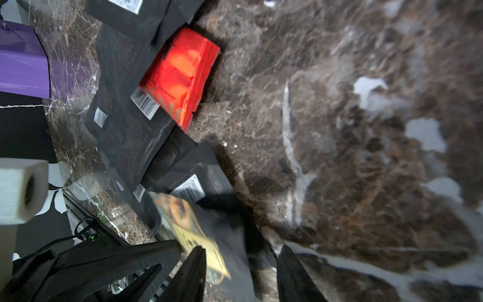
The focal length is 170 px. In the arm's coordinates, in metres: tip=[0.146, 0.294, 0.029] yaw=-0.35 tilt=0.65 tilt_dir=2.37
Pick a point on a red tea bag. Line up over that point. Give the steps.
Red tea bag: at (173, 81)
Spot straight below the gripper: (257, 232)
Gap right in the picture ≈ -0.055 m
Gap up in the picture ≈ 0.090 m
Picture right, in the arm's axes = (cos(yaw), sin(yaw)) = (cos(-0.35), sin(-0.35)) = (0.939, -0.343)
Picture up, in the arm's axes = (-sin(yaw), cos(yaw)) = (0.343, 0.939)
Move = gap right × picture right + gap up × picture up = -0.055 × (0.939, -0.343) + 0.090 × (0.343, 0.939) = (-0.021, 0.103) m
New position = tip + move = (0.146, 0.294) + (-0.021, 0.103) = (0.125, 0.397) m
Distance to move = √((-0.021)² + 0.103²) = 0.105 m
Lined up to begin with (within 0.02 m)? 0.105 ≥ 0.02, so no
